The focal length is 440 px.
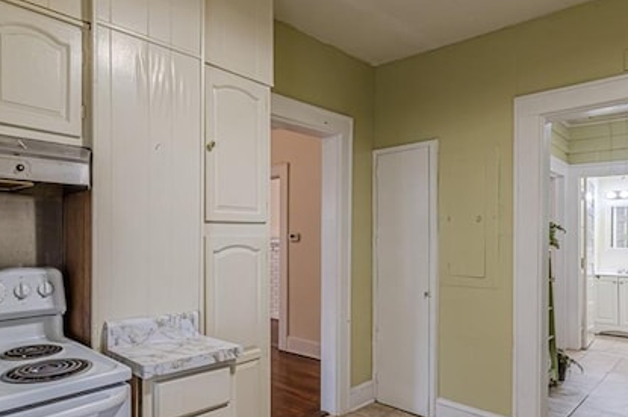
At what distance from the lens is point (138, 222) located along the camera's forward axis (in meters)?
1.77

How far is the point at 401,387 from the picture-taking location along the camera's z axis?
3419mm

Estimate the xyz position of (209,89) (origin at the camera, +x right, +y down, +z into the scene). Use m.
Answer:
(-0.51, -0.57, 2.13)

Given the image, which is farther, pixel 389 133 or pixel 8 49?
pixel 389 133

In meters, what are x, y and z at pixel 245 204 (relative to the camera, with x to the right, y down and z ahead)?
(-0.36, -0.01, 2.25)

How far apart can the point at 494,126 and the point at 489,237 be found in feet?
2.49

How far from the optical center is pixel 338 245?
3.34 metres

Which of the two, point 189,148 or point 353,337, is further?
point 353,337

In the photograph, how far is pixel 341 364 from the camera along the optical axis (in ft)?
10.7

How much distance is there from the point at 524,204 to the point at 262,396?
80.4 inches

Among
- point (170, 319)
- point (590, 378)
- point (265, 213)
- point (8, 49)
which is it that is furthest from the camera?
point (590, 378)

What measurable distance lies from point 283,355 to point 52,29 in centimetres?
407

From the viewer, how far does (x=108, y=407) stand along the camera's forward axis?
126 cm

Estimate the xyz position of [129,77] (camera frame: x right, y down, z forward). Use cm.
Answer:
(-76, -53, 179)

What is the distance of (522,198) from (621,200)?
4.92m

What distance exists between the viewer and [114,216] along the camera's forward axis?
1689 mm

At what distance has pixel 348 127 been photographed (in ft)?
11.4

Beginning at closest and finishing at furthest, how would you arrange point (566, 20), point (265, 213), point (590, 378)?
point (265, 213), point (566, 20), point (590, 378)

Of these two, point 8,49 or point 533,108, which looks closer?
point 8,49

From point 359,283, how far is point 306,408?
3.51 feet

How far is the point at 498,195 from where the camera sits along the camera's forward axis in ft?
10.2

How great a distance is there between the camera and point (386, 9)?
2900 mm

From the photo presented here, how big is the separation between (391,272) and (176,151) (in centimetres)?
217
